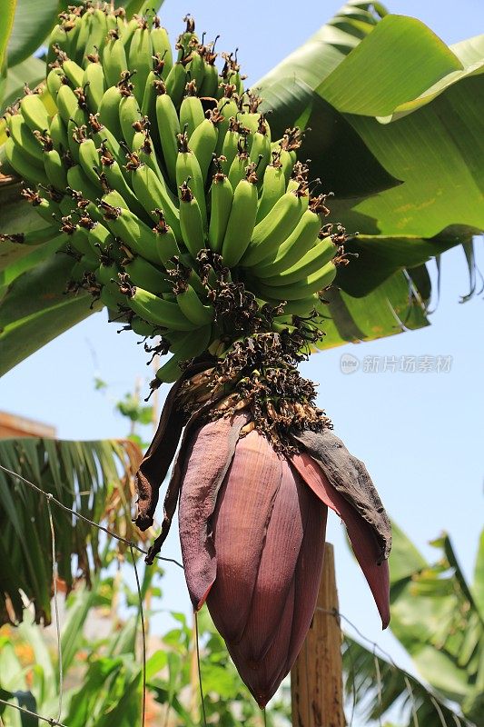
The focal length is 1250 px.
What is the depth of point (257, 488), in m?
1.17
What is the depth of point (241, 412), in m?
1.24
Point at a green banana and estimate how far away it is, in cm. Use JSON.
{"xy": [168, 130], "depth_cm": 139.5}
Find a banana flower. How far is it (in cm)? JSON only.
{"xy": [261, 532], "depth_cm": 115.9}
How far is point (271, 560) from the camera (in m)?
1.16
